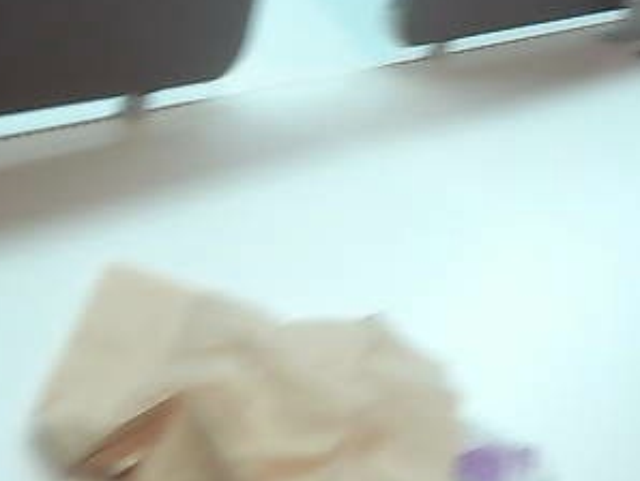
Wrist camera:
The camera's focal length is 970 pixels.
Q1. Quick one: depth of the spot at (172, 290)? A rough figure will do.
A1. 52 cm

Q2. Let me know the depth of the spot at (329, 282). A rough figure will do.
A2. 59 cm

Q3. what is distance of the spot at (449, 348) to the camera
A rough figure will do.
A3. 56 cm

